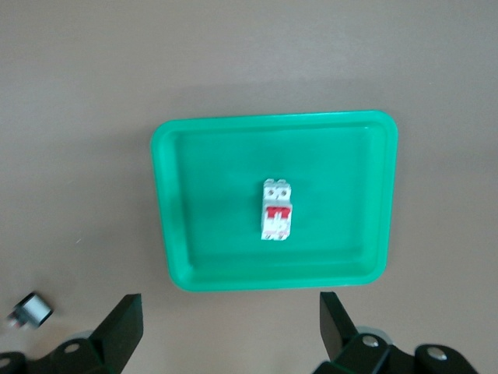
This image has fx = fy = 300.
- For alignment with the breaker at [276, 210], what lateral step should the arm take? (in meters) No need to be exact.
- 0.05m to the right
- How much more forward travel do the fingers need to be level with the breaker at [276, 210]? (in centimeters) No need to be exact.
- about 23cm
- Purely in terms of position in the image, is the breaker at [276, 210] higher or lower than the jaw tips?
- higher
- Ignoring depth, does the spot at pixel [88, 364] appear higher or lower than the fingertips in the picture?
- lower
